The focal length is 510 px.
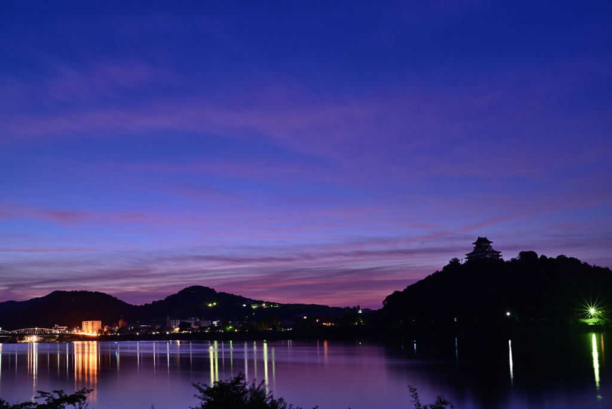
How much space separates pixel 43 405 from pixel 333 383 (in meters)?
21.6

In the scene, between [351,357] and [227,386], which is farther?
[351,357]

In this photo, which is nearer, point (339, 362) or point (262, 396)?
point (262, 396)

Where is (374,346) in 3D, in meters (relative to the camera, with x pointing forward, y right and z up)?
(70.69, 9.53, -19.77)

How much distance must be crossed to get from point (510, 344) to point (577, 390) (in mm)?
36050

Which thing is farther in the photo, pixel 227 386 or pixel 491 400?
pixel 491 400

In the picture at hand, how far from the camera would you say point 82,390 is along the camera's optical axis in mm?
14844

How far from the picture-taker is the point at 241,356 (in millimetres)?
61062

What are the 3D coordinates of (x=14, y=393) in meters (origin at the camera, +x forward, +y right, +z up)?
(31.64, -18.20, -11.79)

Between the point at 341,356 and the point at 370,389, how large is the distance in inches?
1035

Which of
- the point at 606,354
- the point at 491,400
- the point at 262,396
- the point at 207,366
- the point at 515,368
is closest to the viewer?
the point at 262,396

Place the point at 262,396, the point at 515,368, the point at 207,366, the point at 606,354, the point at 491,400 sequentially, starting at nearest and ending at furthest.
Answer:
1. the point at 262,396
2. the point at 491,400
3. the point at 515,368
4. the point at 606,354
5. the point at 207,366

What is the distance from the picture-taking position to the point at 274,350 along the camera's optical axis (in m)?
72.6

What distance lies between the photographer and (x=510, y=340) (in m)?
64.8

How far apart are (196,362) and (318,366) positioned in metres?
15.8

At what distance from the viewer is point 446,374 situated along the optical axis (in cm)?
3312

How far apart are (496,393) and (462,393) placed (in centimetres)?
157

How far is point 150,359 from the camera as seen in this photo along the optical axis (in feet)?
204

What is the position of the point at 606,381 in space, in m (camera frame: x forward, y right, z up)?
(26.02, 15.43, -9.08)

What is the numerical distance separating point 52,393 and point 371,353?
35.1 m

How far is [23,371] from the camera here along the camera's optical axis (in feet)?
160

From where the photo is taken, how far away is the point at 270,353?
6388 cm

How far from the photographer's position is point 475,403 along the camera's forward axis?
72.9ft
